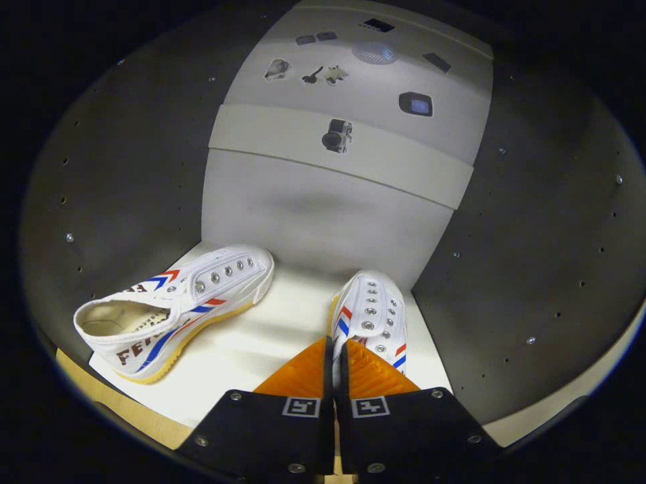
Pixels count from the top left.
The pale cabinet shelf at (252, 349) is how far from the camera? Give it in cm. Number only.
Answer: 16.1
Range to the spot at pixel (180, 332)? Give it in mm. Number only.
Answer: 120
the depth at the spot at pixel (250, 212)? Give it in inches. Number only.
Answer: 10.7
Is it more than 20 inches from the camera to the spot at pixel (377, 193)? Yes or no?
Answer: No
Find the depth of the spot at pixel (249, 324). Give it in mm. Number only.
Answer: 188
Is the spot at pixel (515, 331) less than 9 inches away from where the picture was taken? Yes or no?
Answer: Yes
